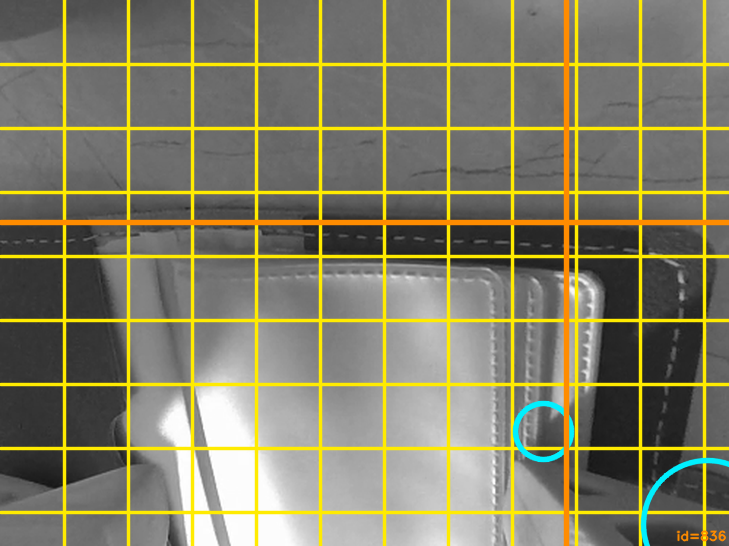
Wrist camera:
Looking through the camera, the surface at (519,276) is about 0.082 meters away.
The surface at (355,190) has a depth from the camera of 0.094 meters.
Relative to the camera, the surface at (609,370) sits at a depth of 0.086 meters.
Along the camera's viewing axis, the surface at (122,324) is 0.110 meters out.
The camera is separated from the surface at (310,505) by 0.111 meters.
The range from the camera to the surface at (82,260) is 0.105 meters.
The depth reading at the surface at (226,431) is 0.111 meters.
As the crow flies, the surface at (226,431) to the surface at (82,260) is 0.043 meters.
